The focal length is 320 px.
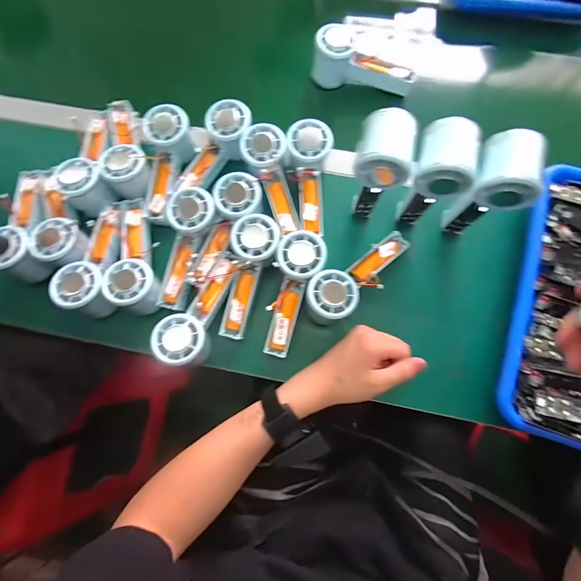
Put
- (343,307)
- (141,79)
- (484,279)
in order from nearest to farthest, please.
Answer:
(343,307), (484,279), (141,79)

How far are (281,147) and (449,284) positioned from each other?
0.921 feet

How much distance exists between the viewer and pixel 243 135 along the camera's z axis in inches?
16.44

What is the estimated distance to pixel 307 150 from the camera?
0.413m

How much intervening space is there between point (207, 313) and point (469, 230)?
362mm

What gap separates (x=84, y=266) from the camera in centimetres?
38.4

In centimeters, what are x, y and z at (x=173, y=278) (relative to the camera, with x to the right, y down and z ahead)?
(-14.6, -1.5, 40.3)

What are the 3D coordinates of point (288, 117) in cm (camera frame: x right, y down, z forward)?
(-0.6, -45.6, 85.3)

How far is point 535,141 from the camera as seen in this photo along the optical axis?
1.018 feet

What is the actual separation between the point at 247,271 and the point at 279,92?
63.8 centimetres

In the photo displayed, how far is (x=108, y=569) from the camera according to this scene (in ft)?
0.943

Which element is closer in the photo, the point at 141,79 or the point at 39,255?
the point at 39,255

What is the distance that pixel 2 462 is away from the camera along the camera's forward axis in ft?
2.157

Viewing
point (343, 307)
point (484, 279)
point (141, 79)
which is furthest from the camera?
point (141, 79)

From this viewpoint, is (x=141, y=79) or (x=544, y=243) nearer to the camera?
(x=544, y=243)

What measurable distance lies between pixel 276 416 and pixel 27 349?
1.250 feet

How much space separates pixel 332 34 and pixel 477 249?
1.191 feet

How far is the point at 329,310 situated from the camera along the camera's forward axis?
36.6 centimetres

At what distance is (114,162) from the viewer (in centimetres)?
41.9

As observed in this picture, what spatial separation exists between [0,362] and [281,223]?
0.452 meters

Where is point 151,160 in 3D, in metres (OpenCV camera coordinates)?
(-0.185, -0.172, 0.430)

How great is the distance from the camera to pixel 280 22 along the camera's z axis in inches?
29.66
